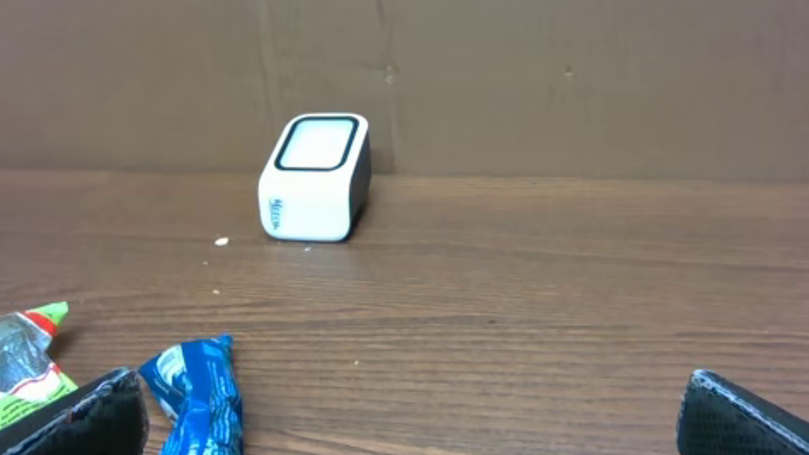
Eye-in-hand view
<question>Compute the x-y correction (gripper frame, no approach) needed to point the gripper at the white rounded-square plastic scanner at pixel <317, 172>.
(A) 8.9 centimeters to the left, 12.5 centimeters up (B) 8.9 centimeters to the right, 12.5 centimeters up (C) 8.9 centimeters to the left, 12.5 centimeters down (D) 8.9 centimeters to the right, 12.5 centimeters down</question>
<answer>C</answer>
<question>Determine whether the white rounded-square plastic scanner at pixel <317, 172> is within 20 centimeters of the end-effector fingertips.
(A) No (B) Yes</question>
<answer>A</answer>
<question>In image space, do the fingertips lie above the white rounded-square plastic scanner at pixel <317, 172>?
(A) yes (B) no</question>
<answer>B</answer>
